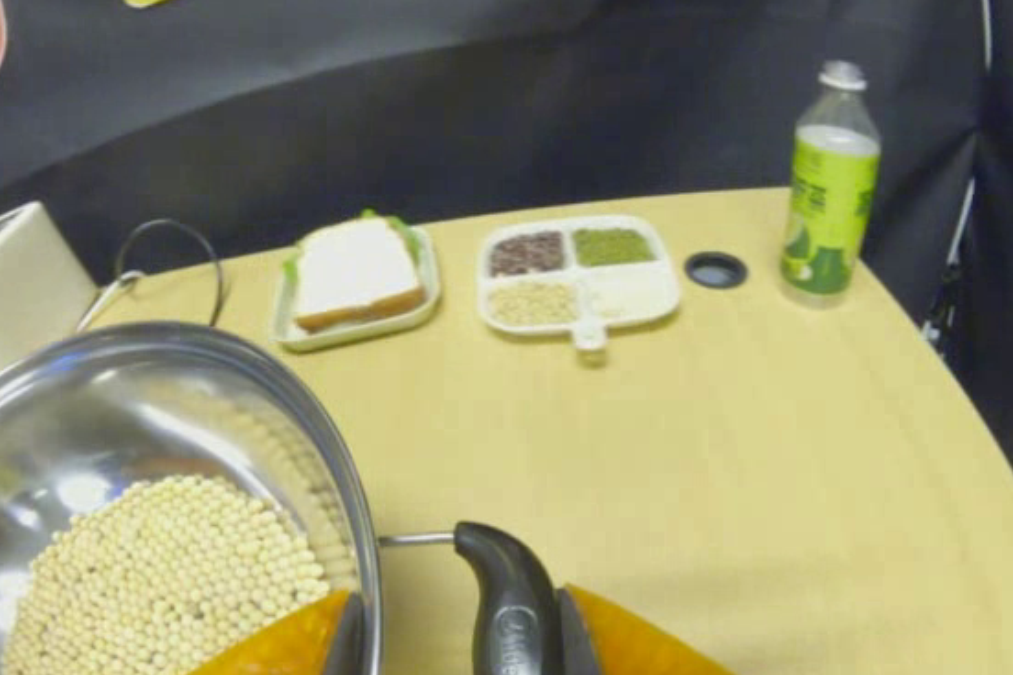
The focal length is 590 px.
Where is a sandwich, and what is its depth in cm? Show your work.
Position in the image: (358, 285)
Endpoints: (294, 284), (416, 256)
Apparent span = √((416 - 294)² + (284 - 256)²) = 125 px
Real span ≈ 11.3 cm
Depth = focal length × real span / apparent span = 590 × 11.3 / 125 = 53.3 cm
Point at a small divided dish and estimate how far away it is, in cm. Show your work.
Position in the image: (578, 279)
Endpoints: (478, 282), (678, 282)
Apparent span = 678 - 478 = 200 px
Real span ≈ 17.0 cm
Depth = focal length × real span / apparent span = 590 × 17.0 / 200 = 50.1 cm
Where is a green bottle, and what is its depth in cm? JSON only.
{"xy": [839, 147], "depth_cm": 31.3}
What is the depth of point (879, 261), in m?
0.747
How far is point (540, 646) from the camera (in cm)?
12.1
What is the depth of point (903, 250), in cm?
72.8
